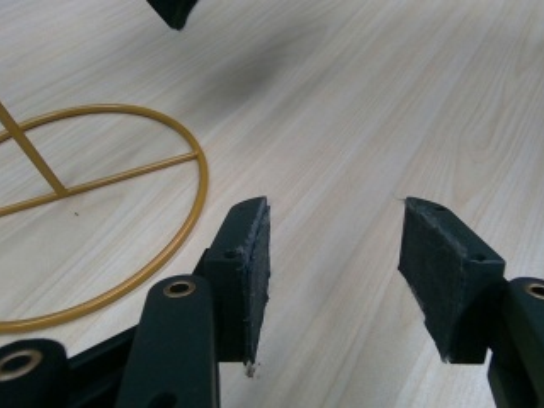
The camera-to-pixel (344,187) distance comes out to 21.4 cm.
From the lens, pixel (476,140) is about 23.2 cm away.
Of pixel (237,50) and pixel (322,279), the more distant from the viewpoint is pixel (237,50).
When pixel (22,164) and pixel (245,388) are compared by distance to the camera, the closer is pixel (245,388).
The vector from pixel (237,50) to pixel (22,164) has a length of 17.9 cm.
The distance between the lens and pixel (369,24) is 33.4 cm.
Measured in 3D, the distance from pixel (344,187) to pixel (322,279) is 6.1 cm.
